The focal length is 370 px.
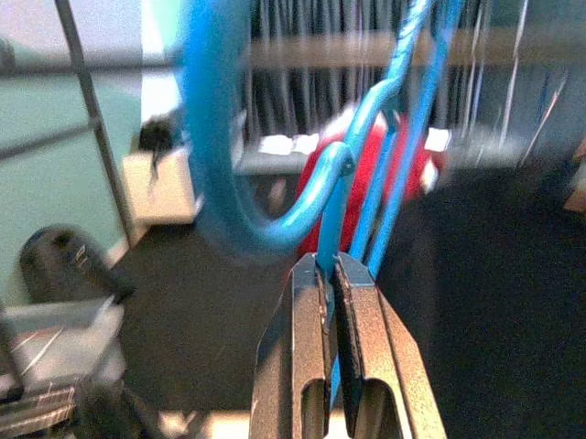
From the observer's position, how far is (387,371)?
0.07m

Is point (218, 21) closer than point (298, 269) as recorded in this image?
Yes

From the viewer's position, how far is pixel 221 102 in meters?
0.06

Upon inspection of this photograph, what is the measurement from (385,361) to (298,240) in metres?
0.03

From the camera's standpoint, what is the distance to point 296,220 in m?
0.07

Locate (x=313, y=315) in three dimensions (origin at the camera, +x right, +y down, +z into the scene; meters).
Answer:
(0.004, 0.021, 0.077)

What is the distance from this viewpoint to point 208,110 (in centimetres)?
6.1

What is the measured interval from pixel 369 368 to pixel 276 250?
0.092 ft

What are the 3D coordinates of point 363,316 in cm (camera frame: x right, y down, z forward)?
(1.5, 2.1, 7.7)

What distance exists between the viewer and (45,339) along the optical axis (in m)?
0.86

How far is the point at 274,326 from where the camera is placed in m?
0.08

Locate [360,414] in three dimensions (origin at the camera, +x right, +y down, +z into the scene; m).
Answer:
(0.012, 0.037, 0.068)

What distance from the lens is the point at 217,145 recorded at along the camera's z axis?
0.06 m

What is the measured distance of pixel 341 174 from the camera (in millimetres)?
90

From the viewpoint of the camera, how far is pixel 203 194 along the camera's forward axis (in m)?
0.06

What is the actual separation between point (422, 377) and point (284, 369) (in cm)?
2.5

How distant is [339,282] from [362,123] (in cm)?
4.4

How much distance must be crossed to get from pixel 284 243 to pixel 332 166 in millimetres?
27

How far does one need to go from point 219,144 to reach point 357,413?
5.5 cm
